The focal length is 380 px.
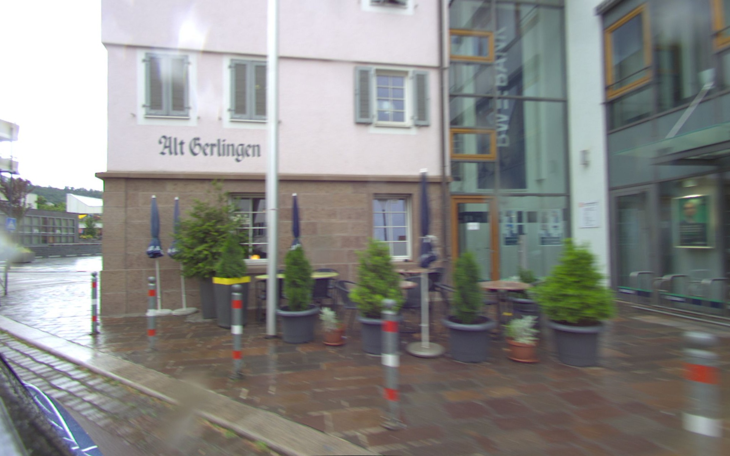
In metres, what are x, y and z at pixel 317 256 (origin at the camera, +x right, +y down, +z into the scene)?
(-0.85, 0.59, 7.78)

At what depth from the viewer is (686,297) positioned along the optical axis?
6.40 m

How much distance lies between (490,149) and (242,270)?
7.42 metres

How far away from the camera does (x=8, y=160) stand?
43.5m

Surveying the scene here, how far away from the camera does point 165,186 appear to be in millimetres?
7311

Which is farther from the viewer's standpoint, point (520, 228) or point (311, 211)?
point (520, 228)

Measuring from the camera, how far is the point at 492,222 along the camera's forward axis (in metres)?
10.2

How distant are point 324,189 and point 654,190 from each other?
20.5 feet

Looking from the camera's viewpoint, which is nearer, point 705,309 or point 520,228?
point 705,309

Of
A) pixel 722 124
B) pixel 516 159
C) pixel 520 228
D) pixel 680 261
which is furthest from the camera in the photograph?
pixel 516 159

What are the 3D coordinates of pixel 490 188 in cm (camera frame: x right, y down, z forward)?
(354, -100, 1023)

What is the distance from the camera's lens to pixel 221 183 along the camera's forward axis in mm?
6944

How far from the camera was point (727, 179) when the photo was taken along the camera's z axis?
6.04 meters

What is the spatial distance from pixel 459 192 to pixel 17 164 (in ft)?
178

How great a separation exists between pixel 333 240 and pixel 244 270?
2.38 meters

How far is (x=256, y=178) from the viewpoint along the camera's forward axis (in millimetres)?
7612

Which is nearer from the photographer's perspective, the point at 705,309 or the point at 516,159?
the point at 705,309

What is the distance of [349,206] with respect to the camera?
26.0ft

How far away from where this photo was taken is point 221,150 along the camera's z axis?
7552mm

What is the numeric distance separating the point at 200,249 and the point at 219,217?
0.69 metres

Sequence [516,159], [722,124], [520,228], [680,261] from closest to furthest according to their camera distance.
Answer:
[722,124] → [680,261] → [520,228] → [516,159]

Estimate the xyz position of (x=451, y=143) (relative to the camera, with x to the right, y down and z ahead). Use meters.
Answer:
(2.00, -1.75, 8.26)

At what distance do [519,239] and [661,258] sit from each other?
2626 millimetres
